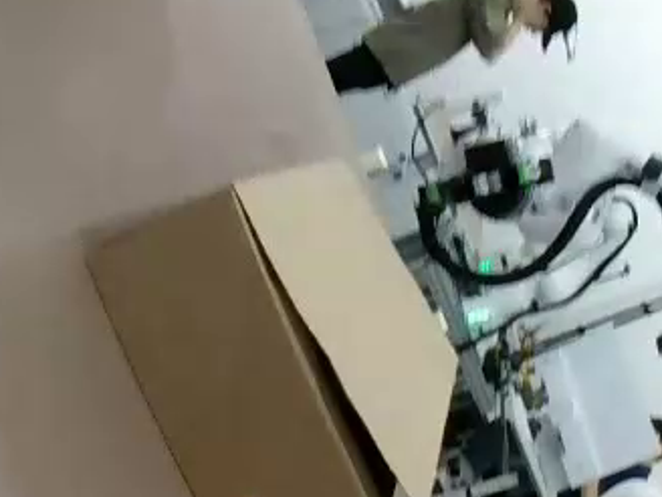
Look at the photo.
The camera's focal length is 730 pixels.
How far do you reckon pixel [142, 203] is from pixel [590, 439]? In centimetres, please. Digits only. 237.8
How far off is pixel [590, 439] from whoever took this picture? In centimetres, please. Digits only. 243.5
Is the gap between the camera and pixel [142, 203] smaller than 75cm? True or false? true
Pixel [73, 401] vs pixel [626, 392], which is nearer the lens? pixel [73, 401]
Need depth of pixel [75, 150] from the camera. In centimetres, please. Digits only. 35.7
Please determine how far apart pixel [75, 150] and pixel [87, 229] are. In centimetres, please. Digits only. 4.3
